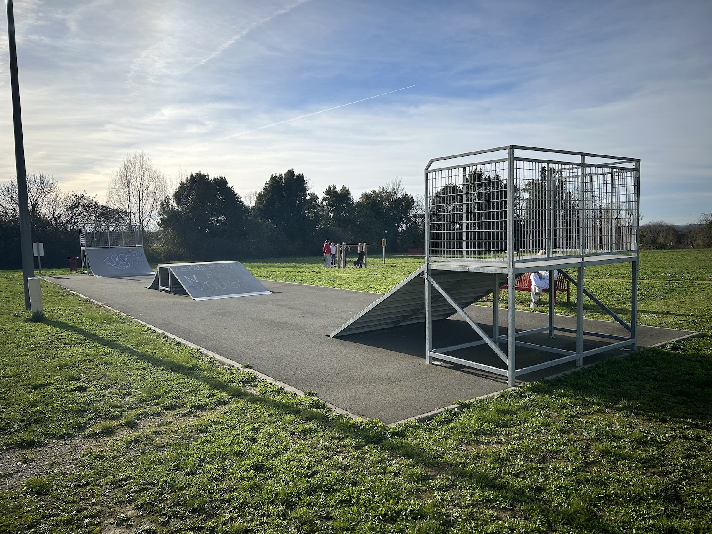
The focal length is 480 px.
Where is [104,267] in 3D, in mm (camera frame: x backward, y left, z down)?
(-28141, 14700, 24)

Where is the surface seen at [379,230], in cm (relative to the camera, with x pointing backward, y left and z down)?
(-5244, -253, -397)

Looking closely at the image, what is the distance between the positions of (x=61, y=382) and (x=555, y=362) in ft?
22.0

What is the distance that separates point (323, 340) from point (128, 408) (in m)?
3.96

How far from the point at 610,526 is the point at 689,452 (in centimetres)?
157

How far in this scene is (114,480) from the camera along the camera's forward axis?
3.88 metres

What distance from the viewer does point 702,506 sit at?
3.36 m

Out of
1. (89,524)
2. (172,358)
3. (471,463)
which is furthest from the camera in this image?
(172,358)

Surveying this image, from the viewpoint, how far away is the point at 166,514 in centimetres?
339

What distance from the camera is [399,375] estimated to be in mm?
6629

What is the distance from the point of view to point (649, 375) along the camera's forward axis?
634cm

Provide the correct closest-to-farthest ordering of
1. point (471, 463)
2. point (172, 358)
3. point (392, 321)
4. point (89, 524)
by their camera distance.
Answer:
point (89, 524) → point (471, 463) → point (172, 358) → point (392, 321)

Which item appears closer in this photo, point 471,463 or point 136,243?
point 471,463

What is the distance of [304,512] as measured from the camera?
3344mm

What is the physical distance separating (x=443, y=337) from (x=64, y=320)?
904 centimetres

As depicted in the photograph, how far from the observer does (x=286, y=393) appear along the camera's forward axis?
5.88 metres

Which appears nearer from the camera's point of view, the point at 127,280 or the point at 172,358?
the point at 172,358

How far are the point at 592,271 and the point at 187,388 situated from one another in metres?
18.9

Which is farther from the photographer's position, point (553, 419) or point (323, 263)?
point (323, 263)

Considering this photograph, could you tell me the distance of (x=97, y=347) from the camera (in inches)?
338

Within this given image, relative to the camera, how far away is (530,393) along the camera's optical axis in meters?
5.80

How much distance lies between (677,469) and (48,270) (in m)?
38.3

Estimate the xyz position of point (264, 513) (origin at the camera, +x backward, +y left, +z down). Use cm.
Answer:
(-337, 64, 172)
